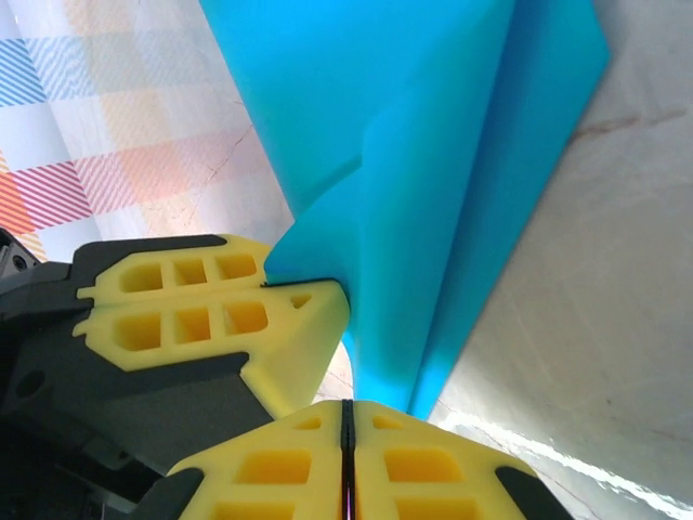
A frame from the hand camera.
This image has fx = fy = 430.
<question>Estimate how far from the lens the sheet at <434, 163> is.</question>
<answer>7.4 cm</answer>
<question>From where the camera is, is the surface at <233, 185> the more distant one compared to the surface at <62, 327>? Answer yes or no.</question>
<answer>yes</answer>
<question>From the camera's point of view, is the surface at <123, 94> or the surface at <22, 47> farther away?</question>
<answer>the surface at <22, 47></answer>
<question>What's the camera's distance to the surface at <326, 184>?</question>
<answer>11.6 cm</answer>
